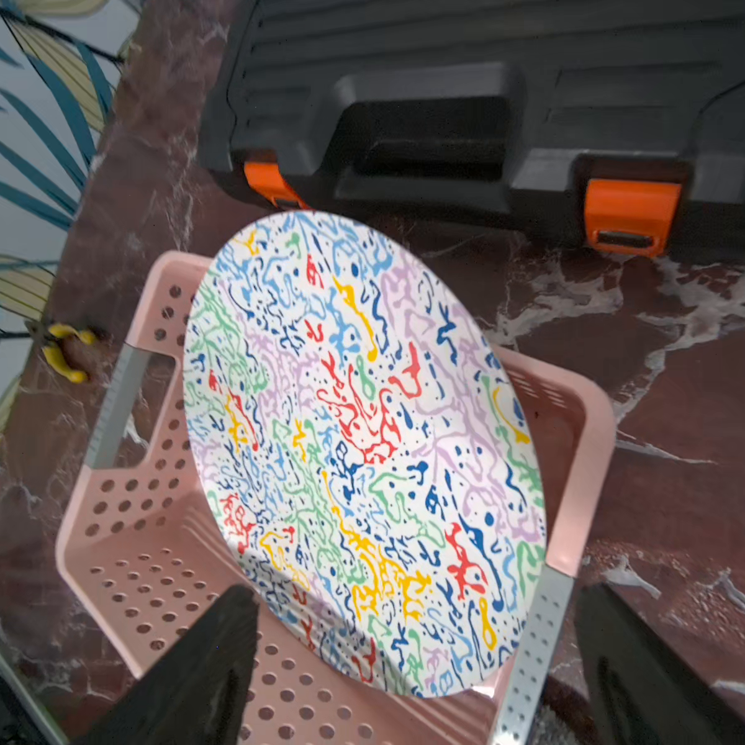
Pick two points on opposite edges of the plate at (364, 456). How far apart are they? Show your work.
Real size ≈ 24.2 cm
Opposite edges: (261, 220), (467, 687)
Size in pixels = sqrt((467 - 261)^2 + (687 - 220)^2) = 510 px
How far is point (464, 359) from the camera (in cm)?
17.3
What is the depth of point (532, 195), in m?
0.197
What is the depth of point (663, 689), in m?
0.064
